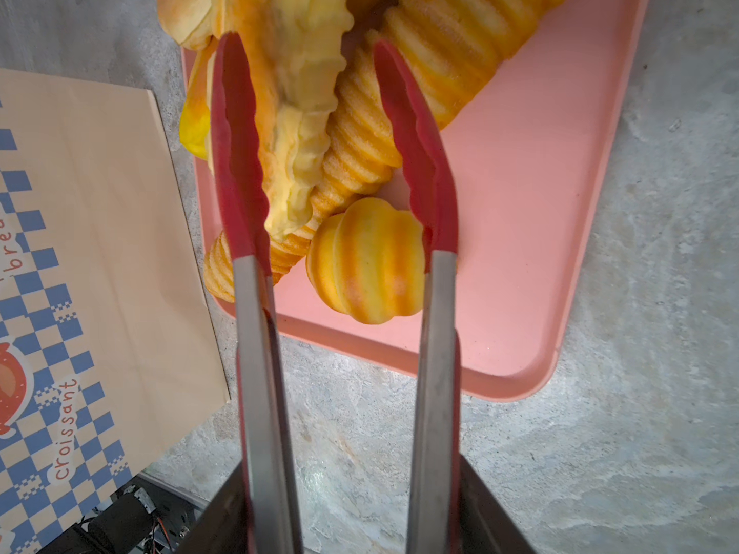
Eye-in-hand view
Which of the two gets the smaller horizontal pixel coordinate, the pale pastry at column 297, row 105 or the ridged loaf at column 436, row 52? the pale pastry
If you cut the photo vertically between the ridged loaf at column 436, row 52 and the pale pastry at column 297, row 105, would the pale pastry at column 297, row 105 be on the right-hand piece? no
